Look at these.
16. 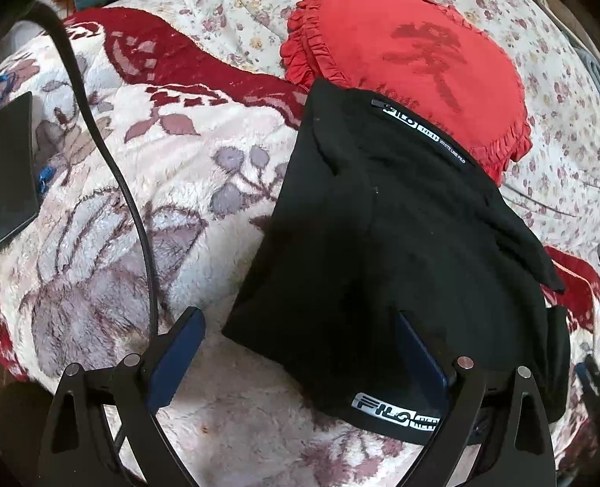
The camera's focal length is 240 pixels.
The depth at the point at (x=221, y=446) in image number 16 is 3.4 in.
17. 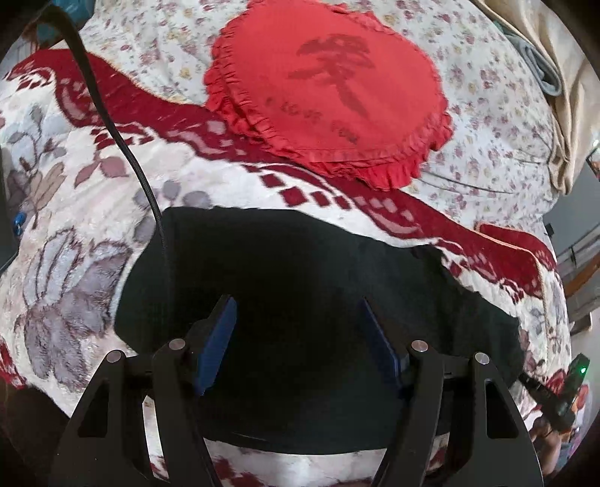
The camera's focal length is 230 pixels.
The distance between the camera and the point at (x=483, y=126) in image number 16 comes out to 9.0 in.
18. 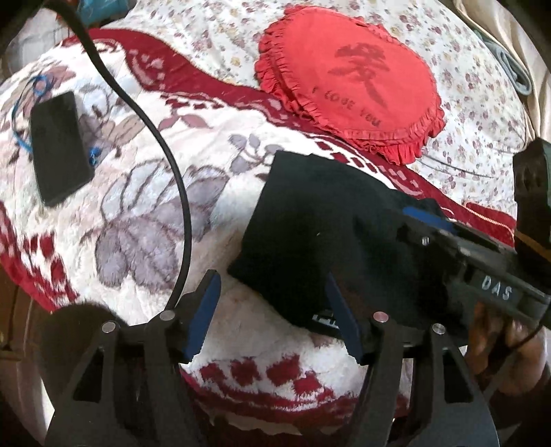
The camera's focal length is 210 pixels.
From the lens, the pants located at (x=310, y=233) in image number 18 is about 6.5 in away.
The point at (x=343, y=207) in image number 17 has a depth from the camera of 10.4 in.
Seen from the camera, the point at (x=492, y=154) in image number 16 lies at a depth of 9.7 in.
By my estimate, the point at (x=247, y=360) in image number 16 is 4.4 in from the camera.
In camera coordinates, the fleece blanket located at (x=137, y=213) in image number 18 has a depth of 6.4 in.
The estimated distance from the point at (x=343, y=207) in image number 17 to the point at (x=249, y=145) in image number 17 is 5.7 in.
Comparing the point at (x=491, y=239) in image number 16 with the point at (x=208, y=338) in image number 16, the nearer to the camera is the point at (x=208, y=338) in image number 16.
